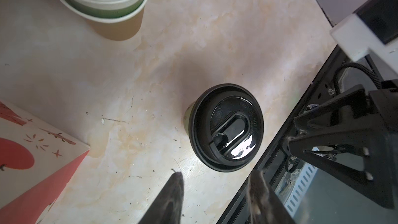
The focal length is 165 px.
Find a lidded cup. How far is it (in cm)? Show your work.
Pixel: (225, 127)
Endpoints: (212, 87), (239, 168)
Span in the image = √((239 − 212)² + (168 − 87)²) = 85 px
Real span ≈ 8.5 cm
Distance from the camera = focal length × real span / span in the image = 165 × 8.5 / 85 = 16.5 cm
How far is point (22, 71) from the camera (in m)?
0.202
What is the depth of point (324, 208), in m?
0.365
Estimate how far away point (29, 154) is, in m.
0.131
